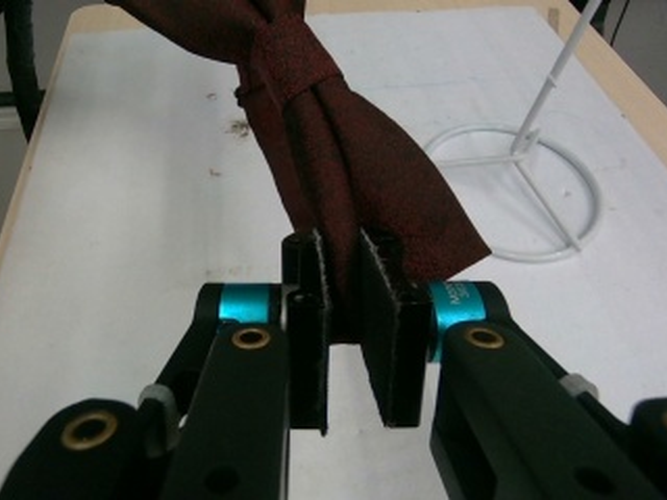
point-to-point distance the cloth located at (340,146)–the spot at pixel (655,140) (m): 0.43
closer: the spot at pixel (336,105) or the spot at pixel (622,194): spot at pixel (336,105)
distance from camera to the cloth located at (340,146) (m): 0.11
the spot at pixel (517,248) distance from lens (m): 0.33
